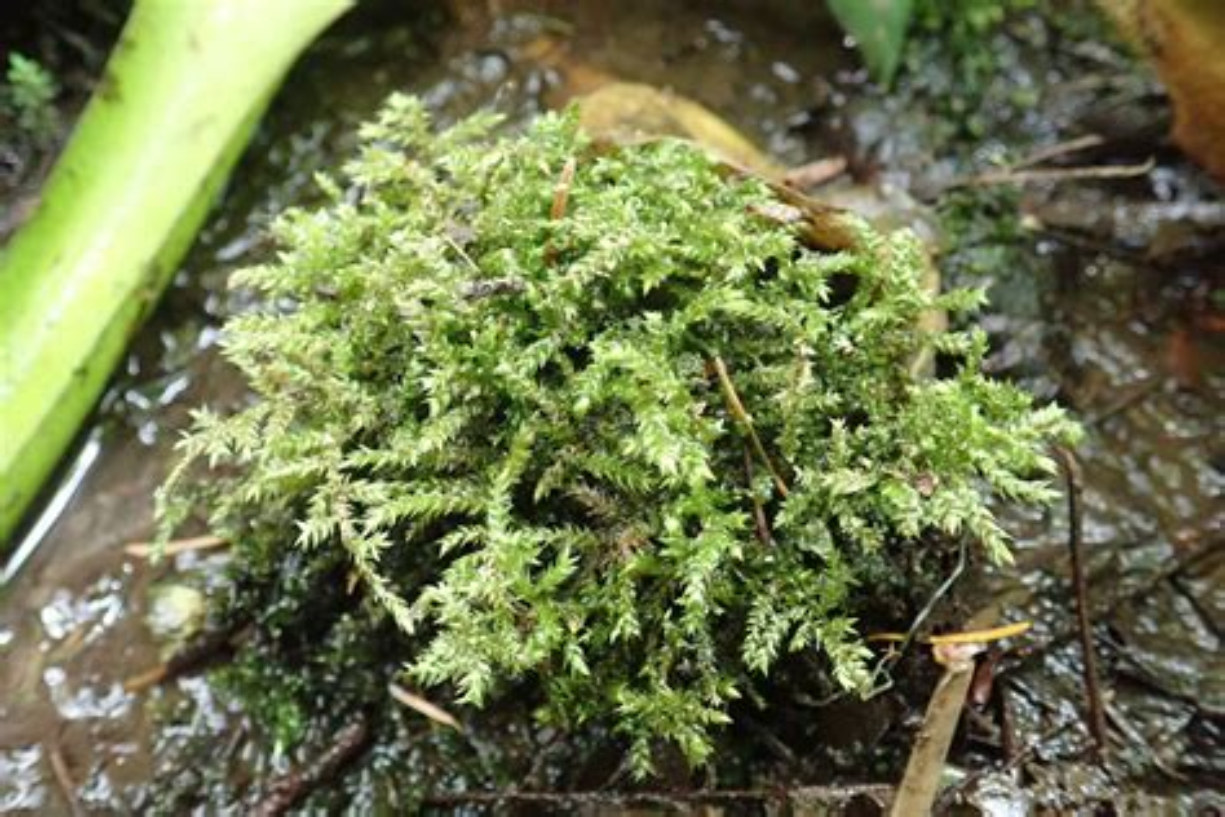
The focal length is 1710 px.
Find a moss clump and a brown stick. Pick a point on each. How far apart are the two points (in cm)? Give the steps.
Moss clump: pixel (598, 425), depth ≈ 20.1 cm
Brown stick: pixel (1084, 601), depth ≈ 21.8 cm
Gap in the image plane ≈ 6.6 cm
Depth gap = 21.8 - 20.1 = 1.7 cm
Straight-line distance = sqrt(gap in the image plane^2 + depth gap^2) = sqrt(6.6^2 + 1.7^2) = 6.8 cm
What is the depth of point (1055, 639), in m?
0.227
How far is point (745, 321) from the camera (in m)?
0.208
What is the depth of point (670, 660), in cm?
19.8
